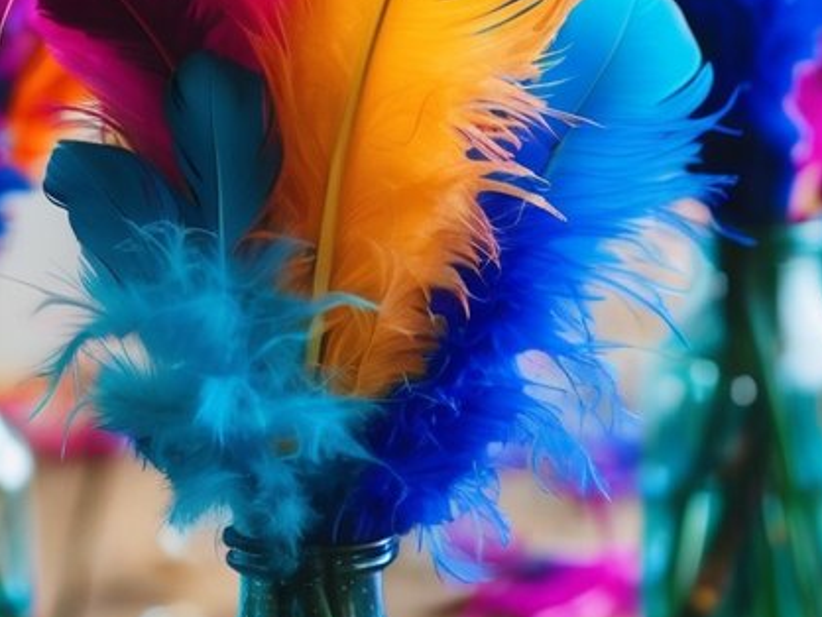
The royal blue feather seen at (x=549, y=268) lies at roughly 915 millimetres from the camera.
